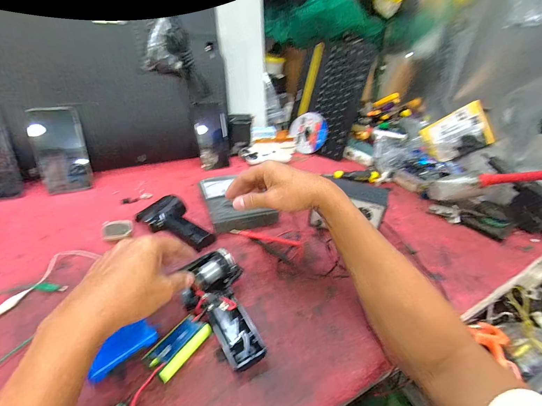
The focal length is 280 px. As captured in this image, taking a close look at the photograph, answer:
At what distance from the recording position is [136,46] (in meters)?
0.561

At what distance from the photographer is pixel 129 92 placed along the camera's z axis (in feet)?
1.911

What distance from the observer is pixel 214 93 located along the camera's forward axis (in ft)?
2.161

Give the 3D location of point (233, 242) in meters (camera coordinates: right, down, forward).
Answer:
(-0.063, 0.066, 0.461)

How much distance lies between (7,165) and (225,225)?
0.421m

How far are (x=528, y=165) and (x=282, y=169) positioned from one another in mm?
569

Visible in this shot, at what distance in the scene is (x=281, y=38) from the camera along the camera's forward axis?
80.2 cm

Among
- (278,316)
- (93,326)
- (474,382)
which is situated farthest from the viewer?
(278,316)

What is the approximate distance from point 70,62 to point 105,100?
0.081 m

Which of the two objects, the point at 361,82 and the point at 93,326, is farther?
the point at 361,82

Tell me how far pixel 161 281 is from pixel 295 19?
2.451 ft

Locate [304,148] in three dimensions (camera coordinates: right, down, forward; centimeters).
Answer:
(9.6, -15.6, 79.3)

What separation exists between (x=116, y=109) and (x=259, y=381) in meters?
0.573

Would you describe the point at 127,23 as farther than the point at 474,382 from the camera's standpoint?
Yes

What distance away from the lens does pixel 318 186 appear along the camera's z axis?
1.099ft

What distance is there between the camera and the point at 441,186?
0.570 meters

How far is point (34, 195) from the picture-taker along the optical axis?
0.531 meters

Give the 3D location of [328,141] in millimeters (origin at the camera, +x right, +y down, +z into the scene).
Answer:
(160, -170, 768)

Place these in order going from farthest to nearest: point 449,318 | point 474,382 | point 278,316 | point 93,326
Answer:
point 278,316 → point 449,318 → point 474,382 → point 93,326

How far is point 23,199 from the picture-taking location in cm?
51.7

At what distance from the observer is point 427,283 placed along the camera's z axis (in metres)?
0.313

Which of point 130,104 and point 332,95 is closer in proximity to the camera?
point 130,104

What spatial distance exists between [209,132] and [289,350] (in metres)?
0.521
